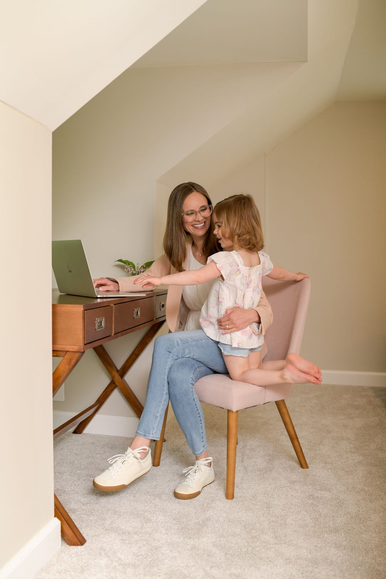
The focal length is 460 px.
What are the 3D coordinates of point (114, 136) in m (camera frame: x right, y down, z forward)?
(-0.46, -0.89, 2.71)

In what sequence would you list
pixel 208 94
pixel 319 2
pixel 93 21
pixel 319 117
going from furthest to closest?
pixel 319 117 > pixel 208 94 > pixel 319 2 > pixel 93 21

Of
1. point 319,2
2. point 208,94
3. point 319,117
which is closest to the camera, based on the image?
point 319,2

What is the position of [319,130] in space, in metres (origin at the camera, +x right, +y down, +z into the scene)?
(1.03, -1.28, 3.76)

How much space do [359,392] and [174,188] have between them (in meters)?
2.24

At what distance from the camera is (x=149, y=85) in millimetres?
2684

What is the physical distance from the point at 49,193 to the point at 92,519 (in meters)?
1.18

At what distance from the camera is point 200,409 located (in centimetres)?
197

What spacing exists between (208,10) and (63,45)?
3.61ft

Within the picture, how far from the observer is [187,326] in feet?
7.78

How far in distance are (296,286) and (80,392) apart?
1433 millimetres

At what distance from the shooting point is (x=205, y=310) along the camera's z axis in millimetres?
2186

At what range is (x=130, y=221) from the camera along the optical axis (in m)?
2.69

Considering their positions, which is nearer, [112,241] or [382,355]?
[112,241]

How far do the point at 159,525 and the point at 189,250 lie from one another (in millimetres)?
1272

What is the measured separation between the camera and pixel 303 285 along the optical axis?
7.29ft

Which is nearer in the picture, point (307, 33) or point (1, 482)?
point (1, 482)

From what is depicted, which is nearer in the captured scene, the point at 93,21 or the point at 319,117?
the point at 93,21

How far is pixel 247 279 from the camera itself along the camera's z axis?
6.74ft

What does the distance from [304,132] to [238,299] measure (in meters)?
2.29

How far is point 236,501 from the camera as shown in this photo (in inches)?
73.5

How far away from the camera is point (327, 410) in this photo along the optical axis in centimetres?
310

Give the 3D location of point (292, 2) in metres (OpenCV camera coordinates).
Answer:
(0.43, -1.24, 2.01)
